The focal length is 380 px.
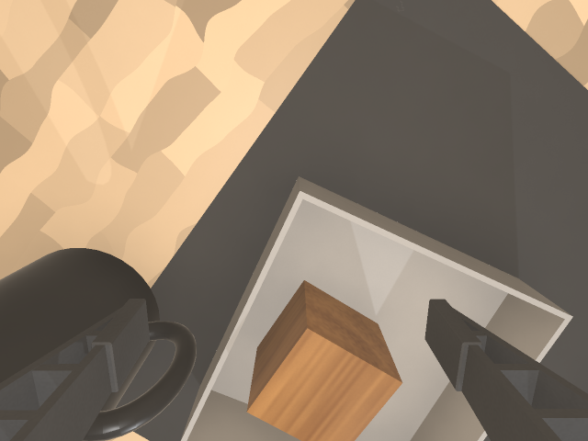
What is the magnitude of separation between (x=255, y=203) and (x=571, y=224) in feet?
0.594

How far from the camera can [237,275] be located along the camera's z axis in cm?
22.3

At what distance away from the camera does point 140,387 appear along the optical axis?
24.3cm

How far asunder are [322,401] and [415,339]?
0.081 m

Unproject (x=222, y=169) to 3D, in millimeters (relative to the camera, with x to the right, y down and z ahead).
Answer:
(-39, -28, 208)

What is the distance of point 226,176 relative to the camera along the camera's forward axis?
20.9 cm

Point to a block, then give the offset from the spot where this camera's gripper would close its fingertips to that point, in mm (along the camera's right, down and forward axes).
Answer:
[322, 369], offset (15, 35, 43)

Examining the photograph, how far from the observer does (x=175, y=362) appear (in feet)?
0.542

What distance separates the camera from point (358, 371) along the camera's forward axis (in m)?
0.175

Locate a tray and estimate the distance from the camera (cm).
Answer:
[380, 297], 22.3 cm

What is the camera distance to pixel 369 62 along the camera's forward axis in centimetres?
19.3

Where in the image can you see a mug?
(75,304)

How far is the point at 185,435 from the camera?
0.198 m

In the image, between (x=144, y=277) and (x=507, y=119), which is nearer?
(x=507, y=119)

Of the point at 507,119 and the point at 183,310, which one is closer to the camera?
the point at 507,119

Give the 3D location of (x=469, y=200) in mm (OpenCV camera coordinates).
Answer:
(99, -11, 212)

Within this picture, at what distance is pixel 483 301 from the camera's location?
224 millimetres

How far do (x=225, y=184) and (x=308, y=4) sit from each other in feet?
0.331

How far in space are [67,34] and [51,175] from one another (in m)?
0.074
